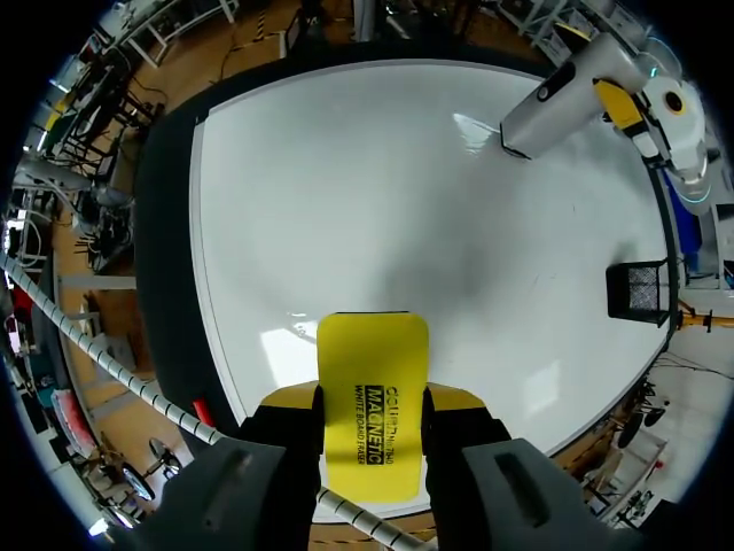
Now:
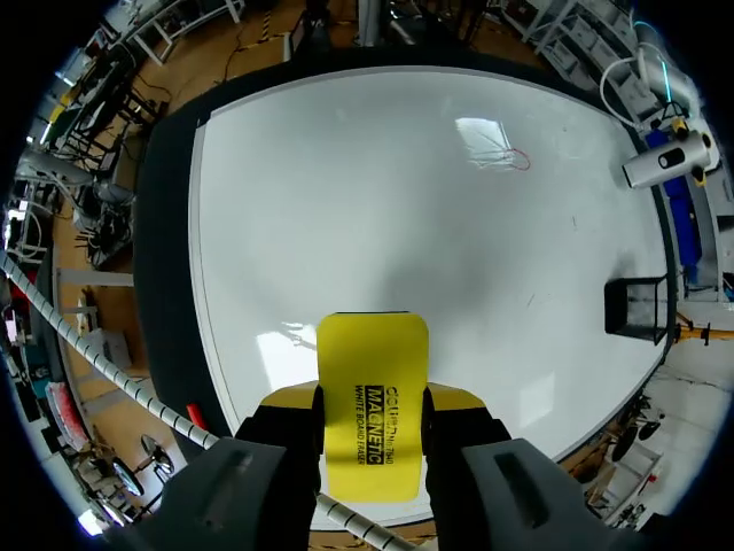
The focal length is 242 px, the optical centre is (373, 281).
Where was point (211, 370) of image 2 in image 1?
[218, 367]
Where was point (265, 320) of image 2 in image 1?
[269, 317]
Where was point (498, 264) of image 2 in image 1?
[498, 255]
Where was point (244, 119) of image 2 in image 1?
[242, 118]
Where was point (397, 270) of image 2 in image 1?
[398, 262]
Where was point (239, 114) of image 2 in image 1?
[237, 111]
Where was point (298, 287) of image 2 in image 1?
[301, 282]
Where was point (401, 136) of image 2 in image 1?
[399, 129]
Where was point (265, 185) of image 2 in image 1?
[265, 182]
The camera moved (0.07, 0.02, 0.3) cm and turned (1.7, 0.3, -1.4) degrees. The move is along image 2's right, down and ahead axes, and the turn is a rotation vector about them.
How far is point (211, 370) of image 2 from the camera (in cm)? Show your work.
Same point in image 1: (218, 367)
Lens distortion: too large to triangulate
Depth ≈ 20.3 cm
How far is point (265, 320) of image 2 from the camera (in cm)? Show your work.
Same point in image 1: (269, 317)
Lens distortion: too large to triangulate
Depth ≈ 20.7 cm
